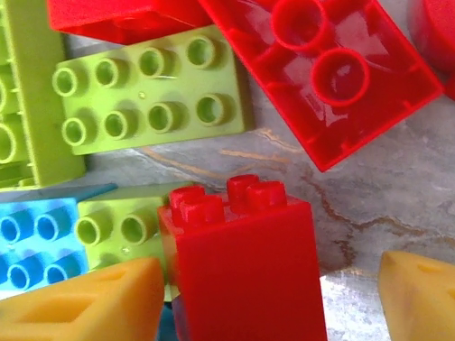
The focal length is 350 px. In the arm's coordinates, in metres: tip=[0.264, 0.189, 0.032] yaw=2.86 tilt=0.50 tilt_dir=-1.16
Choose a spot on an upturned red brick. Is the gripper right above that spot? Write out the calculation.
Upturned red brick: at (306, 47)
Where the gripper would land: (270, 270)
Offset right in the image ≈ 0.012 m
Offset up in the image ≈ 0.056 m
Image right, in the arm's axes = (cos(yaw), sin(yaw)) = (cos(2.86), sin(2.86)) = (-0.961, 0.278)
Image up, in the arm's axes = (-sin(yaw), cos(yaw)) = (-0.278, -0.961)
Move = offset right × image right + offset up × image up = 0.012 × (-0.961, 0.278) + 0.056 × (-0.278, -0.961) = (-0.027, -0.050) m
New position = tip + move = (0.264, 0.189) + (-0.027, -0.050) = (0.237, 0.139) m
Distance to move = √((-0.027)² + (-0.050)²) = 0.057 m
Lined up (within 0.02 m)? 0.057 ≥ 0.02, so no
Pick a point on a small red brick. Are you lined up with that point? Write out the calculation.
Small red brick: at (243, 268)
Where the gripper would land: (270, 270)
Offset right in the image ≈ 0.000 m
Offset up in the image ≈ 0.008 m
Image right, in the arm's axes = (cos(yaw), sin(yaw)) = (cos(2.86), sin(2.86)) = (-0.961, 0.278)
Image up, in the arm's axes = (-sin(yaw), cos(yaw)) = (-0.278, -0.961)
Move = offset right × image right + offset up × image up = 0.000 × (-0.961, 0.278) + 0.008 × (-0.278, -0.961) = (-0.002, -0.008) m
New position = tip + move = (0.264, 0.189) + (-0.002, -0.008) = (0.262, 0.181) m
Distance to move = √((-0.002)² + (-0.008)²) = 0.008 m
Lined up (within 0.02 m)? 0.008 < 0.02, so yes
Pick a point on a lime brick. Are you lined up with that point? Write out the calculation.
Lime brick: at (121, 228)
Where the gripper would land: (270, 270)
Offset right in the image ≈ -0.044 m
Offset up in the image ≈ 0.009 m
Image right, in the arm's axes = (cos(yaw), sin(yaw)) = (cos(2.86), sin(2.86)) = (-0.961, 0.278)
Image up, in the arm's axes = (-sin(yaw), cos(yaw)) = (-0.278, -0.961)
Move = offset right × image right + offset up × image up = -0.044 × (-0.961, 0.278) + 0.009 × (-0.278, -0.961) = (0.040, -0.021) m
New position = tip + move = (0.264, 0.189) + (0.040, -0.021) = (0.304, 0.168) m
Distance to move = √(0.040² + (-0.021)²) = 0.045 m
Lined up (within 0.02 m)? 0.045 ≥ 0.02, so no
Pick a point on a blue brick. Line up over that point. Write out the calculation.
Blue brick: at (21, 241)
Where the gripper would land: (270, 270)
Offset right in the image ≈ -0.090 m
Offset up in the image ≈ 0.000 m
Image right, in the arm's axes = (cos(yaw), sin(yaw)) = (cos(2.86), sin(2.86)) = (-0.961, 0.278)
Image up, in the arm's axes = (-sin(yaw), cos(yaw)) = (-0.278, -0.961)
Move = offset right × image right + offset up × image up = -0.090 × (-0.961, 0.278) + 0.000 × (-0.278, -0.961) = (0.086, -0.025) m
New position = tip + move = (0.264, 0.189) + (0.086, -0.025) = (0.350, 0.164) m
Distance to move = √(0.086² + (-0.025)²) = 0.090 m
Lined up before moving (within 0.02 m)? 0.090 ≥ 0.02, so no
